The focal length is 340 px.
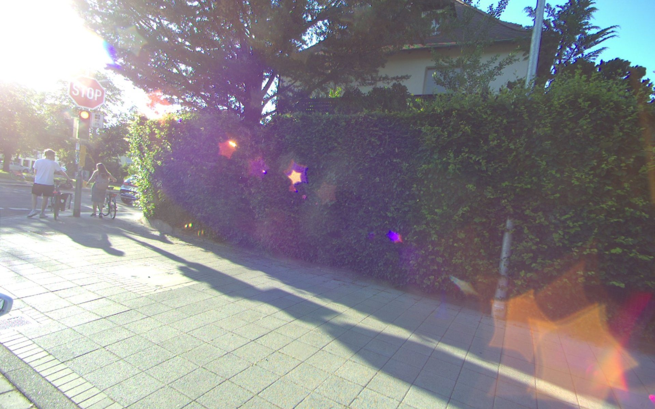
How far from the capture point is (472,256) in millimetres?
4986

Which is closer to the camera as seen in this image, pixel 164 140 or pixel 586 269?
pixel 586 269

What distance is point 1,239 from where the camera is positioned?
645 cm

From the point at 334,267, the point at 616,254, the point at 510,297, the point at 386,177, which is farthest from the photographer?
the point at 334,267

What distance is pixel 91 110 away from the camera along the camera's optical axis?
10.1 metres

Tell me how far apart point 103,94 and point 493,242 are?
11271 millimetres

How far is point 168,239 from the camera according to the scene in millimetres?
7948

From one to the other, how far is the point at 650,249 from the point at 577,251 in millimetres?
728

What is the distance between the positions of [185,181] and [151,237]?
1.53 metres

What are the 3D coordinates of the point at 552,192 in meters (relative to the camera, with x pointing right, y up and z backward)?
(2.92, 0.27, -4.39)

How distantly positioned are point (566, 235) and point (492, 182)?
1129mm

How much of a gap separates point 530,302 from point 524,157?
190cm

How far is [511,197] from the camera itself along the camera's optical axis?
471 centimetres

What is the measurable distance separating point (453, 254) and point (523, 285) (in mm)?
992

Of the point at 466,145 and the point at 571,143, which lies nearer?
the point at 571,143

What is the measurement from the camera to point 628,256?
3.99 m

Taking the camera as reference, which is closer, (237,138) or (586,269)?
(586,269)

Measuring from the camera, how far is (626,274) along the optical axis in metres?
4.02

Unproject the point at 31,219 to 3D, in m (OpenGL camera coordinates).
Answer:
(-8.14, -0.16, -9.22)

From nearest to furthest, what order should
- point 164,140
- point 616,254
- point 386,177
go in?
point 616,254
point 386,177
point 164,140

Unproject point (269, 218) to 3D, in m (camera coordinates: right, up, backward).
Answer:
(-1.21, -0.11, -6.85)

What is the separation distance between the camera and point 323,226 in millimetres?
6345

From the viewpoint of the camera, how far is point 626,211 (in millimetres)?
4078
